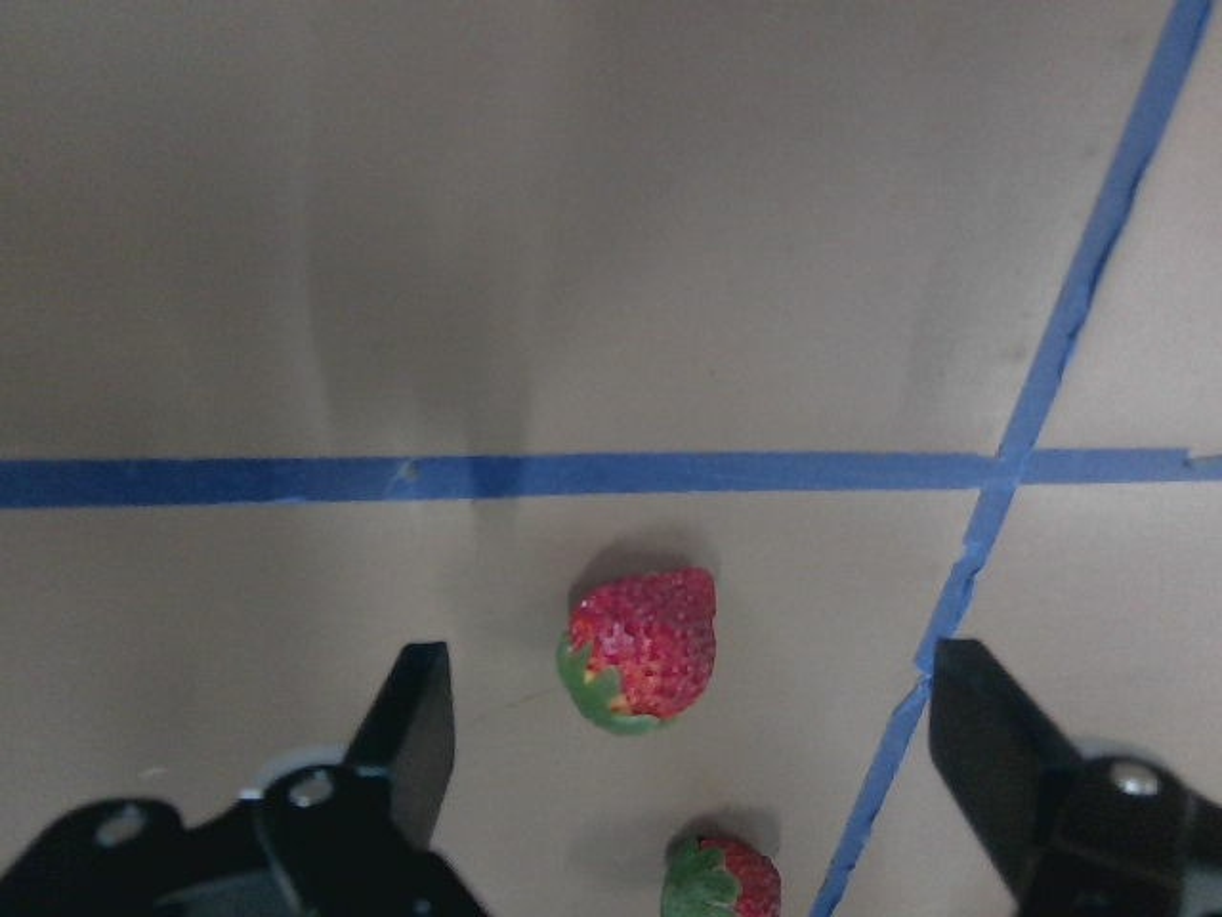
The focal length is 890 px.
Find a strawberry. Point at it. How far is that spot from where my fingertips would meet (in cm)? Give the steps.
Where the fingertips would meet: pixel (690, 673), depth: about 15.9 cm
Strawberry: pixel (638, 644), depth: about 17.6 cm
Forward = object depth - fingertip depth = 17.6 - 15.9 = 1.7 cm
Right of the fingertips: about -0.9 cm
Down from the fingertips: about -0.1 cm
Total distance = sqrt(forward^2 + right^2 + down^2) = sqrt(1.7^2 + (-0.9)^2 + (-0.1)^2) = 1.9 cm
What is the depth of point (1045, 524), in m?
0.225
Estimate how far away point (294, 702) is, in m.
0.190
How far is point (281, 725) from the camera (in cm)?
19.3
